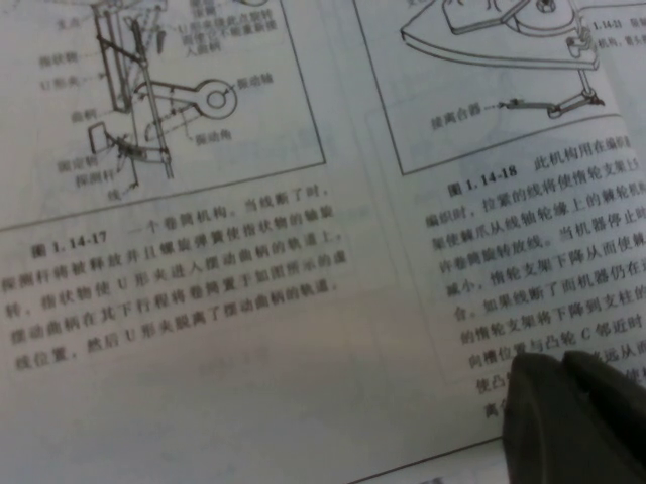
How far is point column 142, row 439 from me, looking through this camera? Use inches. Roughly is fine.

5

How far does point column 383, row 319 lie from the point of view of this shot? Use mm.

125

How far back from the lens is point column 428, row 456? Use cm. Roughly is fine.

12

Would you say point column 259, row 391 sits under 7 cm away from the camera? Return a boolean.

False

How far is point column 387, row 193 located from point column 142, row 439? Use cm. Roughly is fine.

7

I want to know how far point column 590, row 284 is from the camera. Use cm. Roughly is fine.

13

